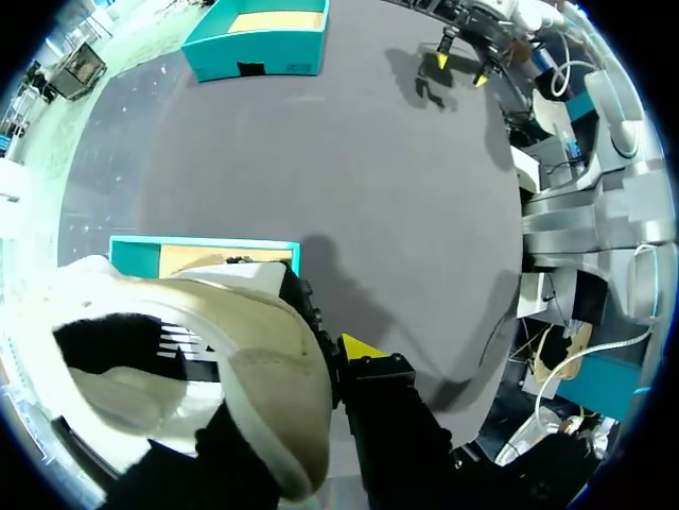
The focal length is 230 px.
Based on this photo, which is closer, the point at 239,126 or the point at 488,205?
the point at 239,126

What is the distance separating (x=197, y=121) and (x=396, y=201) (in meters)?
0.459

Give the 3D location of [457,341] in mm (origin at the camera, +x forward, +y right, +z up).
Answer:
(442, 300, -208)

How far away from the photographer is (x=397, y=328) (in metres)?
0.420

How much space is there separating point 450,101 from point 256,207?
577 mm

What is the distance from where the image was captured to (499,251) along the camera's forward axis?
0.462 meters

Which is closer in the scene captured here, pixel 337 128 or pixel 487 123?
pixel 337 128

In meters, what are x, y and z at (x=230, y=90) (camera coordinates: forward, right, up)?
(0.371, -0.226, 0.368)

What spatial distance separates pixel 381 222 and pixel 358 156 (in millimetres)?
138

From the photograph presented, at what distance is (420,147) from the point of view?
0.431 m

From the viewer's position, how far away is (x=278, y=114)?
388mm

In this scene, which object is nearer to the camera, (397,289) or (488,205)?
(397,289)

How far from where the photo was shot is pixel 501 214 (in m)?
0.465

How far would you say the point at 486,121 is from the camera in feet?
1.532

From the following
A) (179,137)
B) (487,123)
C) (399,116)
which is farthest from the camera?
(487,123)

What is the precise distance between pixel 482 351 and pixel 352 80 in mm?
752

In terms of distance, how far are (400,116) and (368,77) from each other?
0.134 meters

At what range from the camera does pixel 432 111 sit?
439 millimetres

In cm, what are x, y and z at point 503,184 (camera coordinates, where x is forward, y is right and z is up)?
(46.9, 48.2, 19.4)

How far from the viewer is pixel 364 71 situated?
0.415 m

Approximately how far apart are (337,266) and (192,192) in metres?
0.315

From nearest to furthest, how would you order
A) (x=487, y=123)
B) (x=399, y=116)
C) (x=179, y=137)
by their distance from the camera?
(x=179, y=137) < (x=399, y=116) < (x=487, y=123)

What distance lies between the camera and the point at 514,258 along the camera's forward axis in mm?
471
